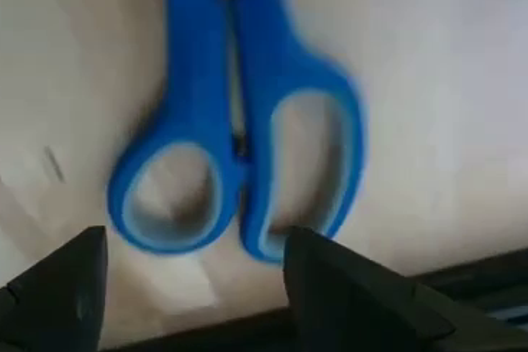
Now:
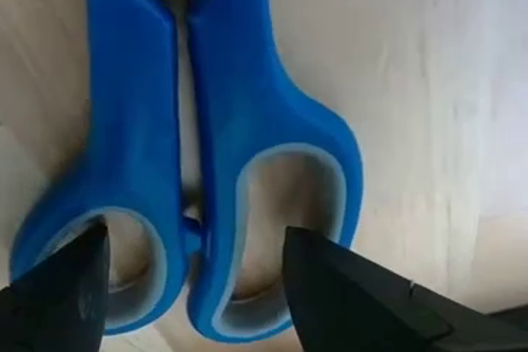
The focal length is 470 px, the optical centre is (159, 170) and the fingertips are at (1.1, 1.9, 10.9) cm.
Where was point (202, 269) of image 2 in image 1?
[248, 198]
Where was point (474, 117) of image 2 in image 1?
[442, 76]
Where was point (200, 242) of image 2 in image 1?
[246, 174]
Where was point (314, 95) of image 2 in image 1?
[324, 55]
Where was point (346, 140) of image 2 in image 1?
[347, 87]
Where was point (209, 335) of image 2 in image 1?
[257, 256]
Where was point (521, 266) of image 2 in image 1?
[502, 211]
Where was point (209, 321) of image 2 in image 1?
[256, 243]
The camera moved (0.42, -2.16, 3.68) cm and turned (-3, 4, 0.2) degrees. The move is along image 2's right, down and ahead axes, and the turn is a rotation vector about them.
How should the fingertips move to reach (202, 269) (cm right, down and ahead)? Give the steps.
Match in image 1: (248, 198)
Lens distortion: small
Without the rotation = (248, 198) rotated by (3, -4, -0.2) degrees = (214, 173)
Shift in y = 173 - 269 = -96 px
Pixels from centre = 173 - 170 = 3 px
Depth = (focal length * move down - pixels from centre * move ahead) / shift = (470 * (-2.16) - 3 * 3.68) / (-96) = (-1015.2 - 11.04) / (-96) = -1026.24 / (-96) = 10.7 cm
Right of the camera = (x - centre x) * depth / focal length = (202 - 159) * 10.7 / 470 = 1.0 cm
Down from the camera = (y - centre y) * depth / focal length = (269 - 170) * 10.7 / 470 = 2.3 cm
From the fingertips = (right, down, depth) - fingertips = (1.0, 2.3, 10.7) - (1.1, 1.9, 10.9) = (-0.1, 0.4, -0.2) cm
Between the fingers? yes
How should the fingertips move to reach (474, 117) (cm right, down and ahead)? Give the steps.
Match in image 1: (442, 76)
Lens distortion: small
Without the rotation = (442, 76) rotated by (3, -4, -0.2) degrees = (402, 53)
Shift in x = 402 - 474 = -72 px
Pixels from centre = 402 - 159 = 243 px
Depth = (focal length * move right - pixels from centre * move ahead) / shift = (470 * 0.42 - 243 * 3.68) / (-72) = (197.4 - 894.24) / (-72) = -696.84 / (-72) = 9.7 cm
Right of the camera = (x - centre x) * depth / focal length = (474 - 159) * 9.7 / 470 = 6.5 cm
Down from the camera = (y - centre y) * depth / focal length = (117 - 170) * 9.7 / 470 = -1.1 cm
From the fingertips = (right, down, depth) - fingertips = (6.5, -1.1, 9.7) - (1.1, 1.9, 10.9) = (5.4, -3.0, -1.2) cm
Between the fingers? no
